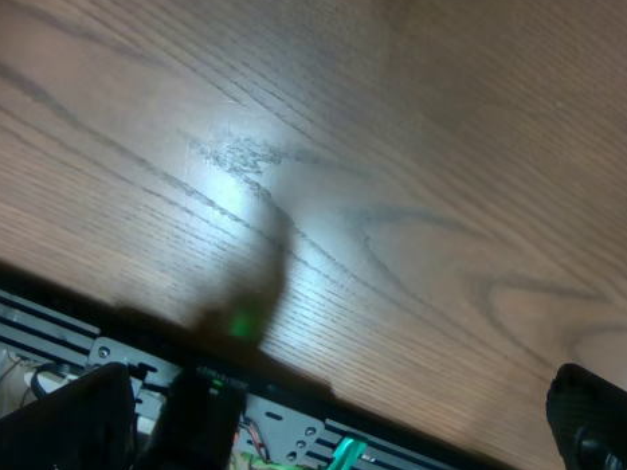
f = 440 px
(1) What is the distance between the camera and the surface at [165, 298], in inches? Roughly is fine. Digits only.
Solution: 14
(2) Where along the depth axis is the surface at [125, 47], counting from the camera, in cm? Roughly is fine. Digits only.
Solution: 27
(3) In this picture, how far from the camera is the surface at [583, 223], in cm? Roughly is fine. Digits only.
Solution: 31
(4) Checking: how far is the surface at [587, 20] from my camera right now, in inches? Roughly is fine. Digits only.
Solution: 10
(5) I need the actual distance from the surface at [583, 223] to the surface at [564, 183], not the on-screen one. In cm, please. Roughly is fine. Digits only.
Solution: 4
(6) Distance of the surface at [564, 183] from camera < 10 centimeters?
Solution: Nope
